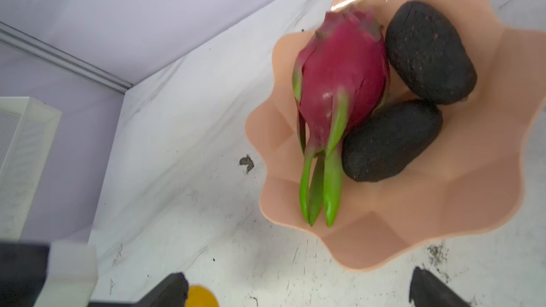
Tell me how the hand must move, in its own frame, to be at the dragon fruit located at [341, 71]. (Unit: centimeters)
right: 3.6cm; up: 5.4cm; forward: 14.2cm
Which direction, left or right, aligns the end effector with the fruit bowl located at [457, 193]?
right
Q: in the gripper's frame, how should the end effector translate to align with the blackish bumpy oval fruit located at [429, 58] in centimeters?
right: 10.1cm; up: 6.5cm
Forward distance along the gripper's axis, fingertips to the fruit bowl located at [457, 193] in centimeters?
8.2cm
